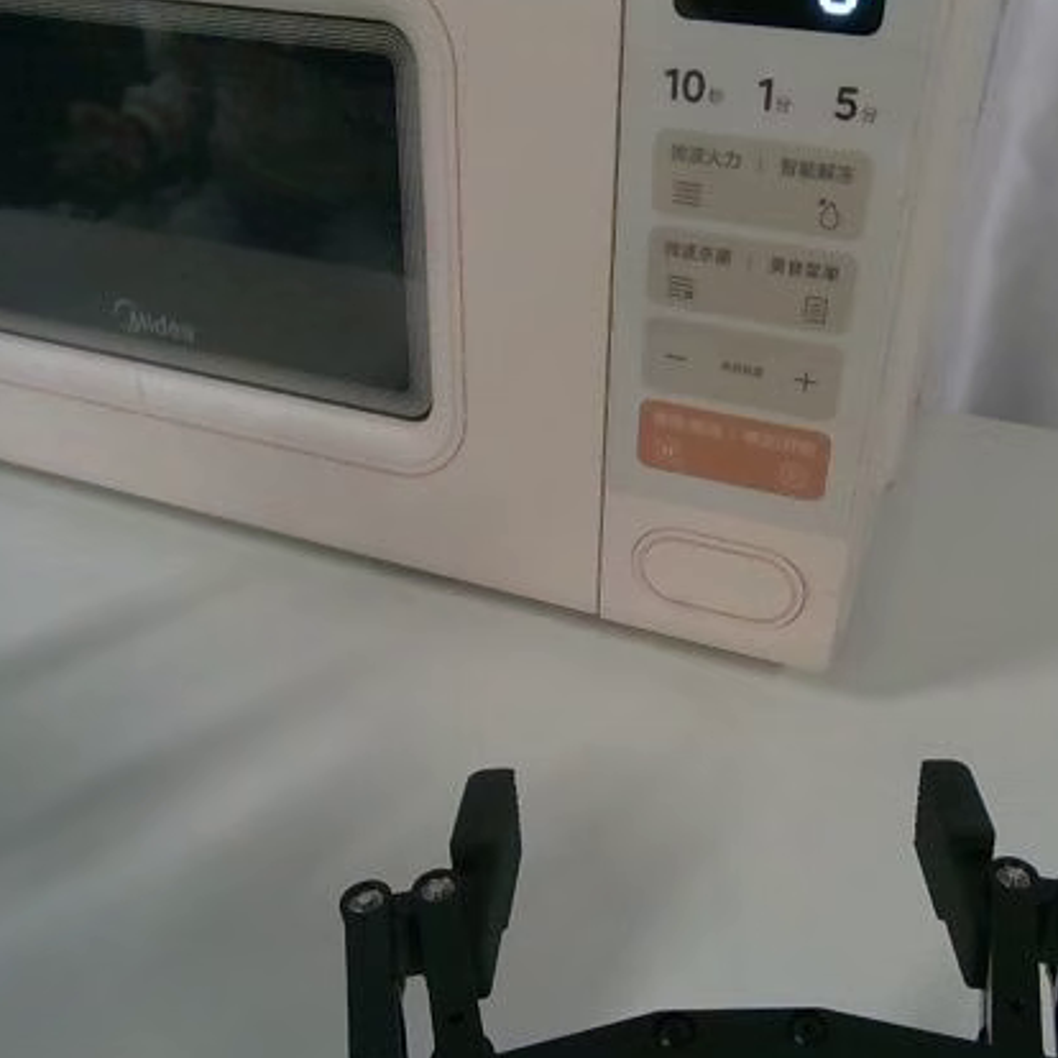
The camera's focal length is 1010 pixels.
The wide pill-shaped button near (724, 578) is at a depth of 0.322 metres.
